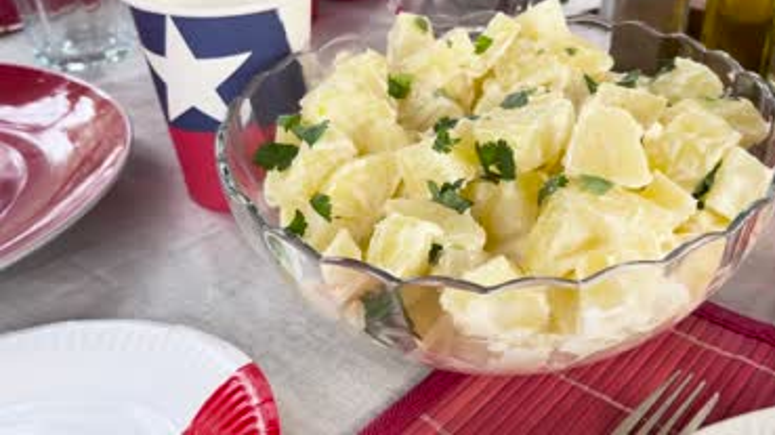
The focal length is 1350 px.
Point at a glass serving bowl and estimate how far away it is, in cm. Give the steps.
Pixel: (517, 303)
Edges: (244, 232), (752, 244)
Size in pixels = √((752 - 244)² + (244 - 232)²) = 508 px
Physical size ≈ 19.2 cm
Distance from the camera = focal length · physical size / size in pixels = 1350 · 19.2 / 508 = 51.0 cm
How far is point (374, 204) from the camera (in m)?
0.555
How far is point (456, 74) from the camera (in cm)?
61.3
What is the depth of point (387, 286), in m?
0.497
